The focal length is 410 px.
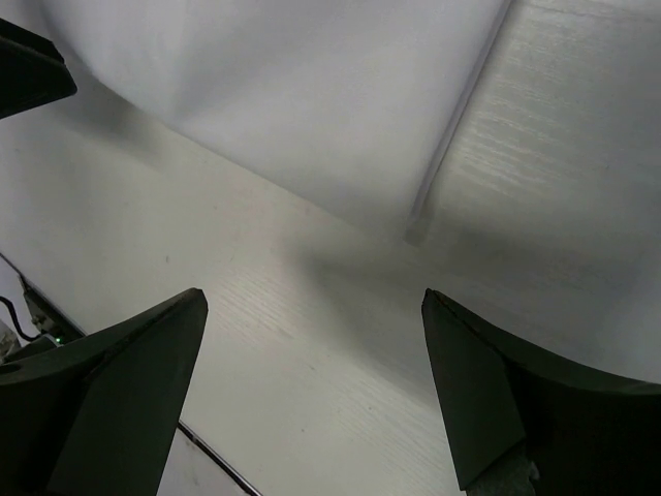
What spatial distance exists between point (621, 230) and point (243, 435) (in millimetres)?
297

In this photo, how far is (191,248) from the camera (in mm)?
247

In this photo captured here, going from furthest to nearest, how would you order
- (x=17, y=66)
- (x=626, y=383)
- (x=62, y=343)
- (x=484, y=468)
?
(x=62, y=343) > (x=17, y=66) > (x=484, y=468) > (x=626, y=383)

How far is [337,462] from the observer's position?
0.832 feet

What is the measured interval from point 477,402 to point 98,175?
0.282 meters

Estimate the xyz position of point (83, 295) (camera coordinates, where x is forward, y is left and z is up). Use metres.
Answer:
(0.404, 0.249, -0.041)

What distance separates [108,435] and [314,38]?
0.134 m

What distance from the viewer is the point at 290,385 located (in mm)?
247

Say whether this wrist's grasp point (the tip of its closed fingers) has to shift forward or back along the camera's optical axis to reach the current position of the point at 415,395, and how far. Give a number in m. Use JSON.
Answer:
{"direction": "forward", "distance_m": 0.038}

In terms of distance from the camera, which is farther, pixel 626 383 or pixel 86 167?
pixel 86 167

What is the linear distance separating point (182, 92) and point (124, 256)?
0.554 ft

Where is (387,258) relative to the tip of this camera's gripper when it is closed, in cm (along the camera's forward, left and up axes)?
(1.4, -2.9, 1.5)

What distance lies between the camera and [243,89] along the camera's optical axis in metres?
0.170

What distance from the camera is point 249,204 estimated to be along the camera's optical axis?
19.9cm

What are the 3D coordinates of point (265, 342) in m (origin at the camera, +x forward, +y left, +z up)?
(0.242, 0.039, -0.053)

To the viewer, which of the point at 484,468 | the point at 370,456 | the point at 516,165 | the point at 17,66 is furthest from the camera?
the point at 370,456

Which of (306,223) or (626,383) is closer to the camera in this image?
(626,383)

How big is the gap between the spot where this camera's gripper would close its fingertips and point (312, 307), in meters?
0.056

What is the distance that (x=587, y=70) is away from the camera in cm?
10.2

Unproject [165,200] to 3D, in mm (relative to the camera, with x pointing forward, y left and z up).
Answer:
(241, 99, 32)

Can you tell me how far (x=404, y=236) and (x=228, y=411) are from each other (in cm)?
23.4

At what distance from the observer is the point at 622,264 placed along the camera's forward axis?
4.56 inches

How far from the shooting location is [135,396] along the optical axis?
97mm

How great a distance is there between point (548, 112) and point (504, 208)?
3.1 centimetres

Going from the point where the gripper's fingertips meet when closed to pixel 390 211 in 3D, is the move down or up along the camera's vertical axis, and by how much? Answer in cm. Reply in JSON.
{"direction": "up", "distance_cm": 3.3}

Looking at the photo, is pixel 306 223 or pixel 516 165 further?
pixel 306 223

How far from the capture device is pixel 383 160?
14.6 cm
